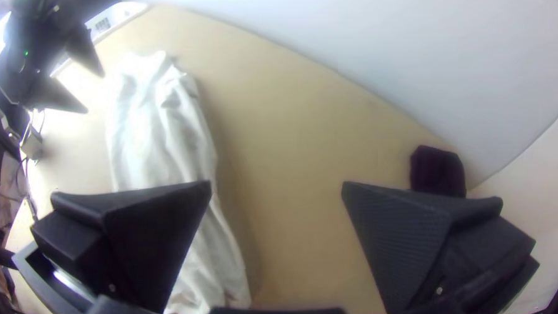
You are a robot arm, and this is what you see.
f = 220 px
> Estimate the distance from the camera to point (189, 117). In inches, please. Reply in plain English.
Point (189, 117) sits 13.8 inches from the camera.
> How much distance separates the camera from point (146, 74) in inches? Reply in plain English.
By my estimate, point (146, 74) is 16.8 inches from the camera.
> Now find how far point (189, 117) is from point (210, 121). In inches, please. Reply in plain English.
distance from point (210, 121) to point (189, 117) is roughly 2.0 inches
> Who's farther from the camera here, point (210, 121) or point (232, 70)? Reply in plain English.
Seen from the camera, of point (210, 121) and point (232, 70) the further one is point (232, 70).
> what is distance between point (214, 172) and point (175, 62)
In inches, please. Reply in plain English.
The actual distance between point (214, 172) and point (175, 62) is close to 12.9 inches.
> For the log: distance between point (146, 74) and point (232, 70) in inches? Reply in plain English.
The real-world distance between point (146, 74) and point (232, 70) is approximately 8.7 inches.
> Depth of point (126, 161) from the viewer in inches? Reply in plain English.
Point (126, 161) is at a depth of 11.5 inches.
> depth of point (175, 62) relative to point (214, 172), how much more
In inches, please. Reply in plain English.
Depth-wise, point (175, 62) exceeds point (214, 172) by 5.1 inches.
